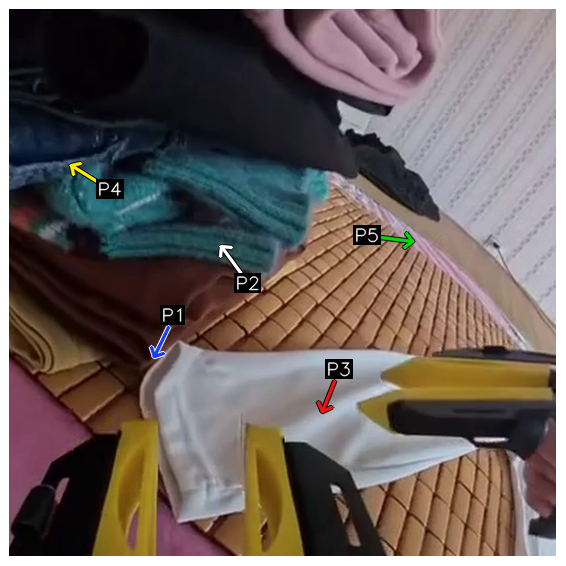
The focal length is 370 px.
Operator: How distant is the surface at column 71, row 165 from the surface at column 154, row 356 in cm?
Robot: ~13.1 centimetres.
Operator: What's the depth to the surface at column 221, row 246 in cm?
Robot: ~22.7 centimetres.
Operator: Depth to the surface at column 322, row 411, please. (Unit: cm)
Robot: ~32.0 centimetres.
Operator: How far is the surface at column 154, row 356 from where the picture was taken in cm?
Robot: ~22.5 centimetres.
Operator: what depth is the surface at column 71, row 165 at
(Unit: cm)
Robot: ~13.8 centimetres.
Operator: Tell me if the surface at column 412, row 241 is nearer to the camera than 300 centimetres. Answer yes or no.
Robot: Yes.
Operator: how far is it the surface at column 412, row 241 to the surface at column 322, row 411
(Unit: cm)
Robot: ~85.3 centimetres.
